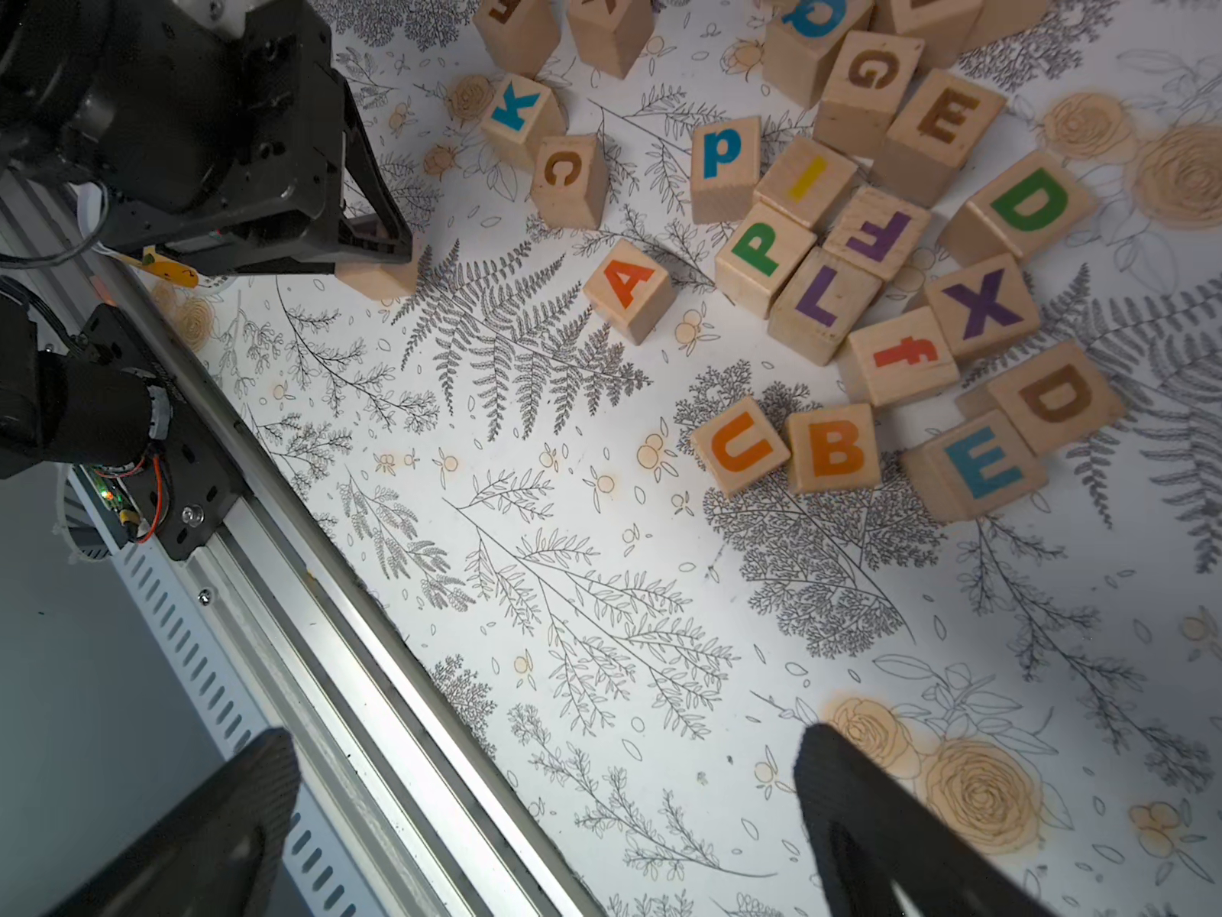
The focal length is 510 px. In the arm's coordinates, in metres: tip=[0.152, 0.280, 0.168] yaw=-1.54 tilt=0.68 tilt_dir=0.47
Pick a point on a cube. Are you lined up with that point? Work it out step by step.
Cube: at (1055, 396)
Spot straight below the gripper: (652, 626)
Offset right in the picture ≈ 0.145 m
Offset up in the picture ≈ 0.086 m
Picture right, in the arm's axes = (cos(yaw), sin(yaw)) = (cos(-1.54), sin(-1.54)) = (0.031, -1.000)
Picture up, in the arm's axes = (-sin(yaw), cos(yaw)) = (1.000, 0.031)
Move = offset right * picture right + offset up * picture up = 0.145 * (0.031, -1.000) + 0.086 * (1.000, 0.031) = (0.090, -0.142) m
Target = tip + move = (0.152, 0.280) + (0.090, -0.142) = (0.242, 0.138) m
Distance to move = sqrt(0.090^2 + (-0.142)^2) = 0.168 m
Lined up (within 0.02 m)? 0.168 >= 0.02, so no
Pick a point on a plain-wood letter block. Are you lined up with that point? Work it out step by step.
Plain-wood letter block: at (942, 122)
Spot straight below the gripper: (652, 626)
Offset right in the picture ≈ 0.120 m
Offset up in the picture ≈ 0.188 m
Picture right, in the arm's axes = (cos(yaw), sin(yaw)) = (cos(-1.54), sin(-1.54)) = (0.031, -1.000)
Picture up, in the arm's axes = (-sin(yaw), cos(yaw)) = (1.000, 0.031)
Move = offset right * picture right + offset up * picture up = 0.120 * (0.031, -1.000) + 0.188 * (1.000, 0.031) = (0.192, -0.114) m
Target = tip + move = (0.152, 0.280) + (0.192, -0.114) = (0.344, 0.166) m
Distance to move = sqrt(0.192^2 + (-0.114)^2) = 0.223 m
Lined up (within 0.02 m)? 0.223 >= 0.02, so no
